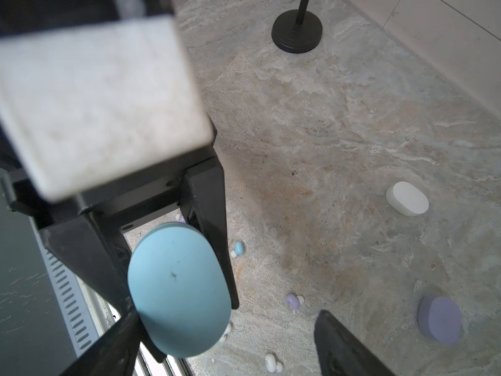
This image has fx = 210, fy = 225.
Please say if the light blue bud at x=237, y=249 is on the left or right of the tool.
My answer: right.
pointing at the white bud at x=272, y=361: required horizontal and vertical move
Adjust 7.5 cm to the right and 24.5 cm down.
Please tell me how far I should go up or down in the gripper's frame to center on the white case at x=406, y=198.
For the arm to point straight at the white case at x=406, y=198, its up/down shift in the end effector's frame is 6.4 cm down.
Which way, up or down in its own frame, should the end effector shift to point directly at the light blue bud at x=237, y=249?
To aim directly at the light blue bud at x=237, y=249, the end effector must shift, in its own frame, down.
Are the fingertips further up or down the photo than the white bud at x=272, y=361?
The fingertips are further up in the photo.
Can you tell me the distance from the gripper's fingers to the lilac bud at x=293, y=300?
27.1 cm away.
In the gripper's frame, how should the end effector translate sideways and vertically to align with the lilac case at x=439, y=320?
To line the gripper up with the lilac case at x=439, y=320 in its own frame, it should move 31.3 cm to the right and 18.7 cm down.
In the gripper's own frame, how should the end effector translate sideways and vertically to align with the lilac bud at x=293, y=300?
The in-plane displacement from the gripper axis to the lilac bud at x=293, y=300 amounts to 11.1 cm to the right and 18.4 cm down.
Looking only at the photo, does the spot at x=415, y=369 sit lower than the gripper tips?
Yes.
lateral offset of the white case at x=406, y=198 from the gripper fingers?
Looks like 31.1 cm to the right.
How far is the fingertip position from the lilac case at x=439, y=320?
roughly 38.8 cm
